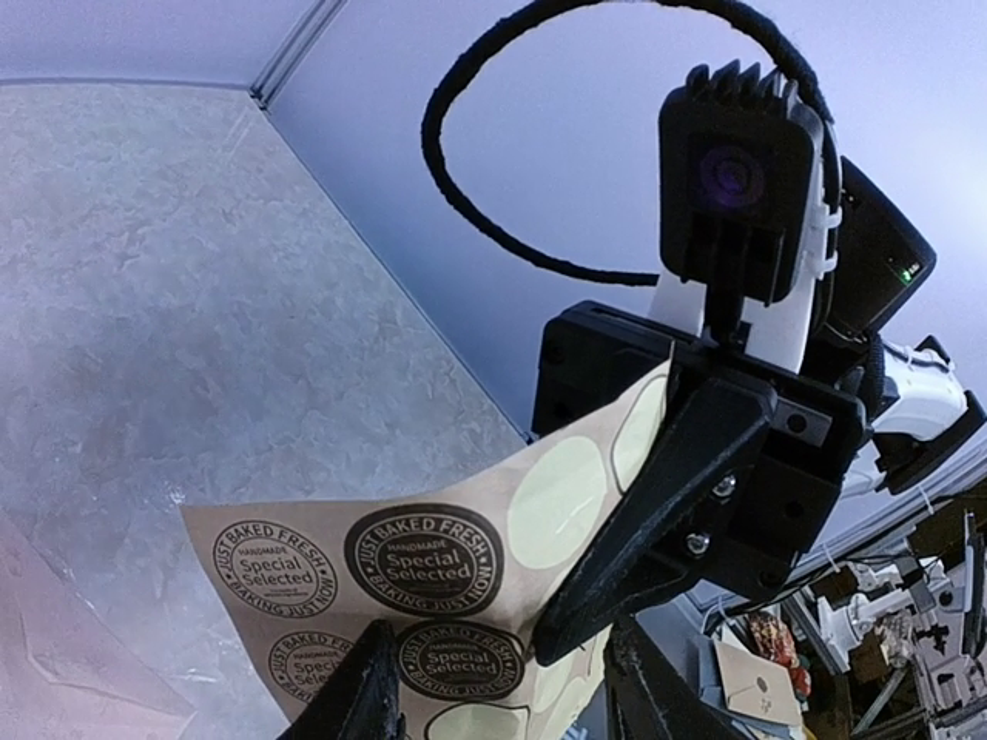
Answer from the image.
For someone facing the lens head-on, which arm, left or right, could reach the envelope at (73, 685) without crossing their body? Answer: Right.
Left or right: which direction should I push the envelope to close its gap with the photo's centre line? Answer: Right.
